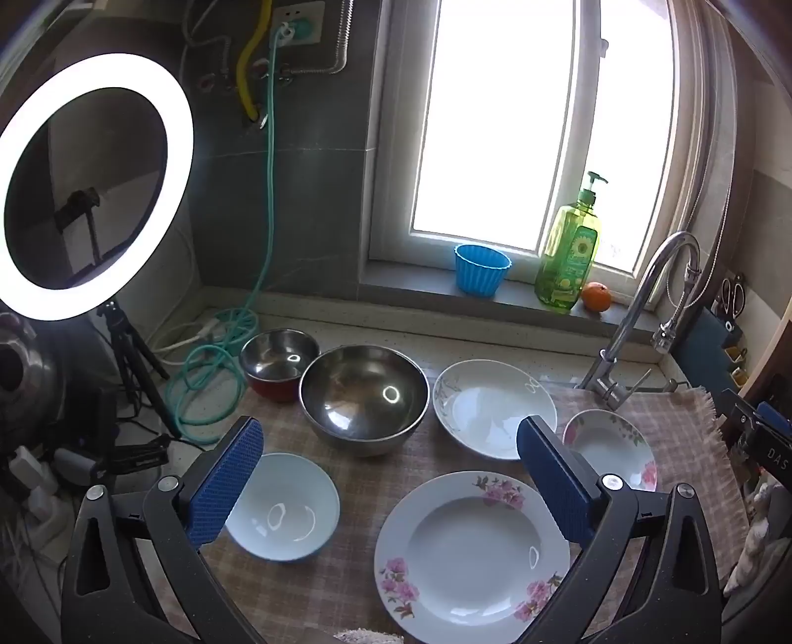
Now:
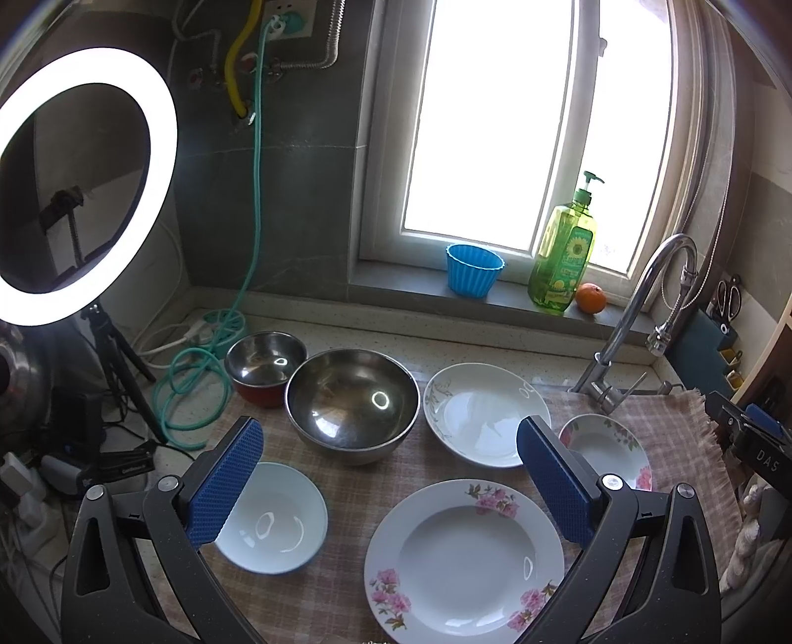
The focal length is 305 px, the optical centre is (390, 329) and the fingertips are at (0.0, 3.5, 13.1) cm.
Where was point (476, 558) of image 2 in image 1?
[483, 548]
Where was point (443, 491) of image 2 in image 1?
[451, 482]
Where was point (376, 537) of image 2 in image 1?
[385, 527]
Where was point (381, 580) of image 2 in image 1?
[391, 569]
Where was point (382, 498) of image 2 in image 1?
[392, 489]
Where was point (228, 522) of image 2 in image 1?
[233, 518]
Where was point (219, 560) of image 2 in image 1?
[230, 549]
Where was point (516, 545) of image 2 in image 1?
[522, 536]
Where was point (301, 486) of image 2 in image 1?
[313, 476]
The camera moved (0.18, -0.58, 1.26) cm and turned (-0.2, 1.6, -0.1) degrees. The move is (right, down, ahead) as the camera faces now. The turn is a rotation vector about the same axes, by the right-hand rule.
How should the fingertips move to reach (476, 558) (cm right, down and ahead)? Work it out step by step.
In image 1: (483, 548)
Lens distortion: too large to triangulate
Depth ≈ 23.5 cm
Right of the camera ≈ 8.7 cm
Down from the camera ≈ 23.2 cm
From the fingertips = (right, down, depth) - fingertips = (8.7, 23.2, 23.5) - (0.0, 3.5, 13.1) = (8.7, 19.7, 10.4) cm
Between the fingers? no
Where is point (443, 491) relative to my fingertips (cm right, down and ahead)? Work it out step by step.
In image 1: (451, 482)
Lens distortion: too large to triangulate
Depth ≈ 28.1 cm
Right of the camera ≈ 5.5 cm
Down from the camera ≈ 16.8 cm
From the fingertips = (right, down, depth) - fingertips = (5.5, 16.8, 28.1) - (0.0, 3.5, 13.1) = (5.5, 13.3, 15.0) cm
Between the fingers? no
